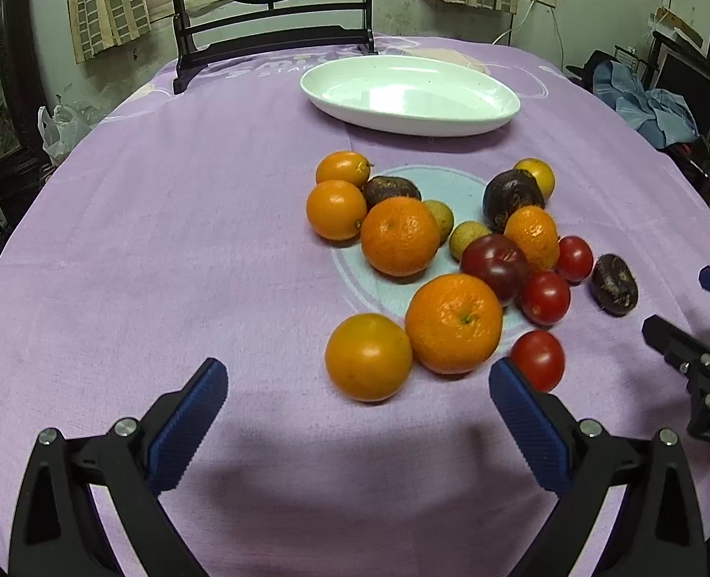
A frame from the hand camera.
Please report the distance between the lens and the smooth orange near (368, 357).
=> Approx. 12.2 centimeters.
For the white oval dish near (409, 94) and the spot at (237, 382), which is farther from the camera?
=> The white oval dish near (409, 94).
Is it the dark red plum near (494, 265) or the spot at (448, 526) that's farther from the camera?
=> The dark red plum near (494, 265).
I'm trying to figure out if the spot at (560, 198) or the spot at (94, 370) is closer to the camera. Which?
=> The spot at (94, 370).
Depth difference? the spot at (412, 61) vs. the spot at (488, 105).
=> Approx. 5.4 centimeters.
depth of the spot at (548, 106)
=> Approx. 34.1 centimeters.
